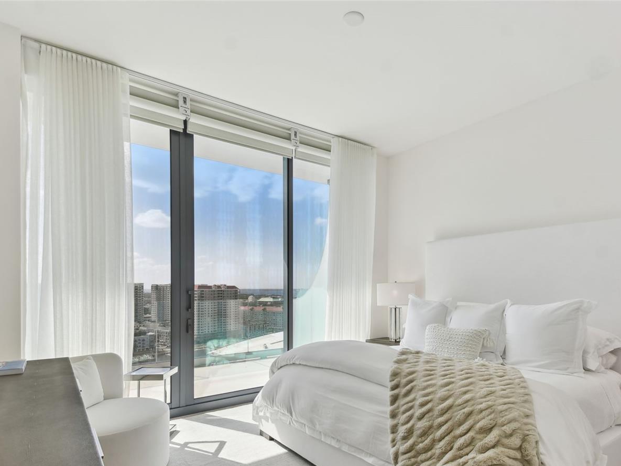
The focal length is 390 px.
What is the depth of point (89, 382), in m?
2.365
